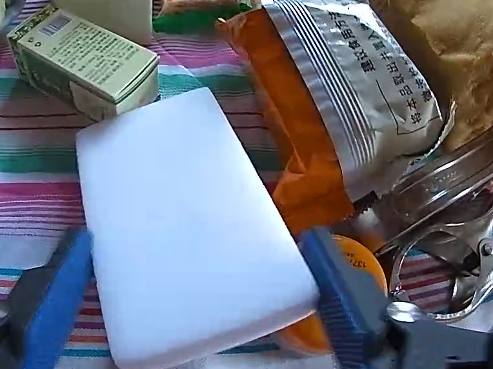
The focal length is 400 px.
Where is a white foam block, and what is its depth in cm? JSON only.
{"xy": [199, 266], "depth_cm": 10.5}
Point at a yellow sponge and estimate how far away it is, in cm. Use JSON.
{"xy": [479, 48], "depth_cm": 12.3}
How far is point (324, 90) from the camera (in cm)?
13.6
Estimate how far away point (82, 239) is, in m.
0.111
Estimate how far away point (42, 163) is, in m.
0.162
